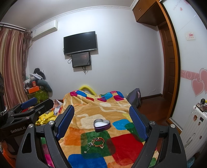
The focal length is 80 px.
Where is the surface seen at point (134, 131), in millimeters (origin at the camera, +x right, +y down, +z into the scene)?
(177, 246, 352)

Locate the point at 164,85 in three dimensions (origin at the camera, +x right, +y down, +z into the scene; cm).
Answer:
(173.0, -1.4, 169.0)

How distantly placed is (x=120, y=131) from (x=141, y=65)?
1706 mm

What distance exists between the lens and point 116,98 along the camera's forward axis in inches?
37.82

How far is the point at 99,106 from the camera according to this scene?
2.169 ft

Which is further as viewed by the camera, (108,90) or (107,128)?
(108,90)

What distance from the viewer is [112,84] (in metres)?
1.771

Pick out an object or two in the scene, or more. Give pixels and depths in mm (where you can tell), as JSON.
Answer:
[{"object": "white suitcase", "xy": [192, 124]}, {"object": "red-and-gold beaded bracelet", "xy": [99, 142]}, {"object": "earring", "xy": [85, 152], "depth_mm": 246}]

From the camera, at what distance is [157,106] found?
1.453 m

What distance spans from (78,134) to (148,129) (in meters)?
0.389

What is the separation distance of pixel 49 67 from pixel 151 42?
2.656 m

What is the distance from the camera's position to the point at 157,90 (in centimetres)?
183.3

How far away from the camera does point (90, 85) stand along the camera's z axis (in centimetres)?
177.1

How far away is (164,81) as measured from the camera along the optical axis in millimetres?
1672

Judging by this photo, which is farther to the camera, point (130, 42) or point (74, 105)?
point (130, 42)

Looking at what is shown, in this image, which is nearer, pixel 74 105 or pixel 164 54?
pixel 74 105

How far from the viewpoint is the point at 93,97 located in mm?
1084

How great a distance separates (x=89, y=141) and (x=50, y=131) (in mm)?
339
